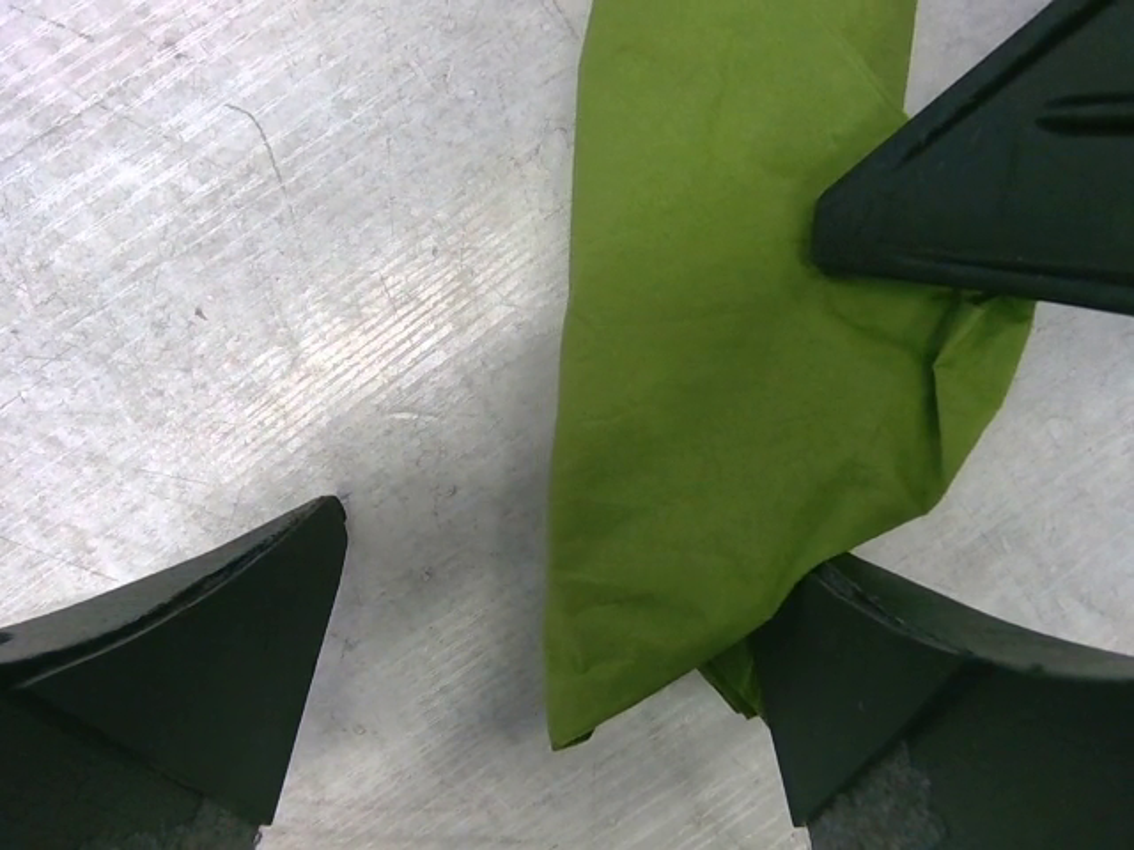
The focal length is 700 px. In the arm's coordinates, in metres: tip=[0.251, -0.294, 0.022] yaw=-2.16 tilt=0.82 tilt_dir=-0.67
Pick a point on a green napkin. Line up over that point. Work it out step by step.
Green napkin: at (762, 411)
Spot straight below the gripper: (540, 513)
Offset right in the image ≈ 0.037 m
Offset up in the image ≈ 0.022 m
Image right, in the arm's axes = (cos(yaw), sin(yaw)) = (cos(-2.16), sin(-2.16)) = (-0.556, -0.831)
Image up, in the arm's axes = (-sin(yaw), cos(yaw)) = (0.831, -0.556)
Move = offset right * image right + offset up * image up = 0.037 * (-0.556, -0.831) + 0.022 * (0.831, -0.556) = (-0.002, -0.043) m
Target = tip + move = (0.251, -0.294) + (-0.002, -0.043) = (0.249, -0.337) m
Length of the move = sqrt((-0.002)^2 + (-0.043)^2) = 0.043 m
Lined up already (within 0.02 m)? 0.043 >= 0.02, so no
